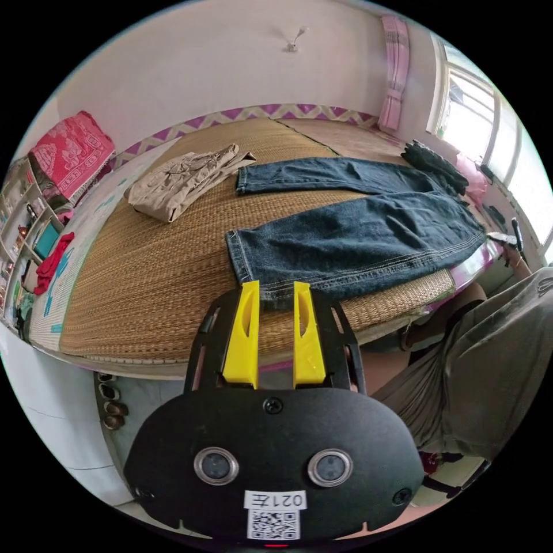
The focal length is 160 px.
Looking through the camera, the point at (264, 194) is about 16.6 inches away.
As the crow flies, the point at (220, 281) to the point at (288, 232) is 6.5 inches.
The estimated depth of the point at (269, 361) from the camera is 8.9 inches.
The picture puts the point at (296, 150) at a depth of 24.3 inches.
